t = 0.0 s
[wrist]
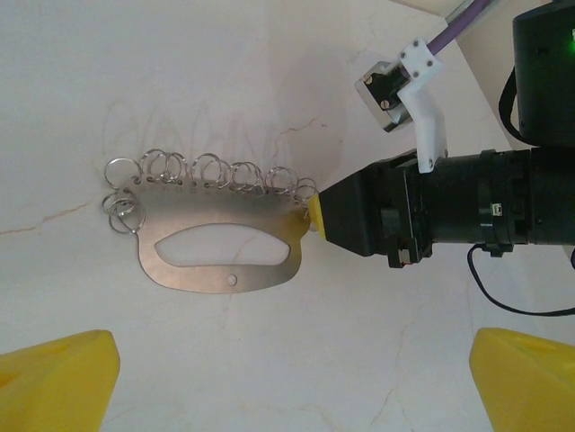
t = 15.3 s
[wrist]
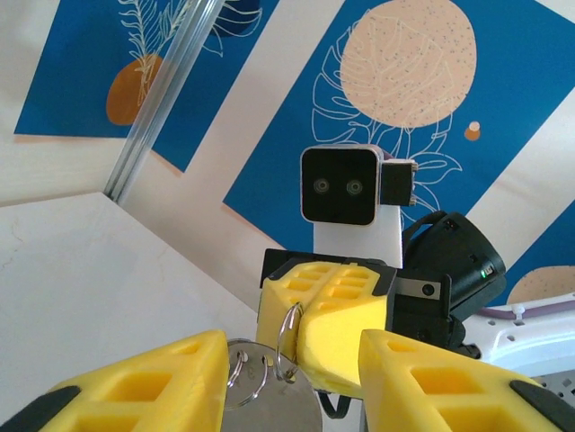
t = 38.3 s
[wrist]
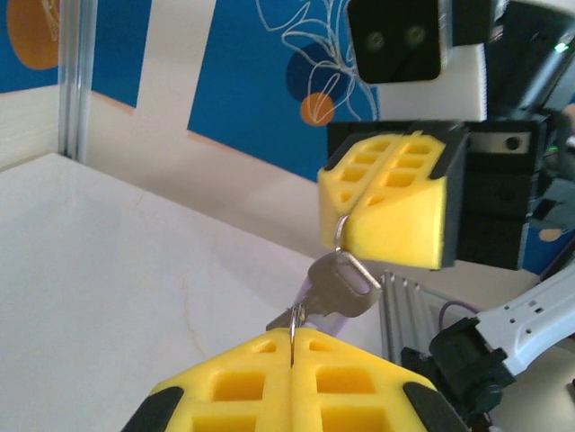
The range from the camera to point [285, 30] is 596 mm.
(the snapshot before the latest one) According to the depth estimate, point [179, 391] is 63 mm from the camera.
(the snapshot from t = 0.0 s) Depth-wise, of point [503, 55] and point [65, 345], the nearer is point [65, 345].
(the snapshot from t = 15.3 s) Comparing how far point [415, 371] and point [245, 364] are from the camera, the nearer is point [415, 371].
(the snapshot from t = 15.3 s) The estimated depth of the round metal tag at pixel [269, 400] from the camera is 101 mm.
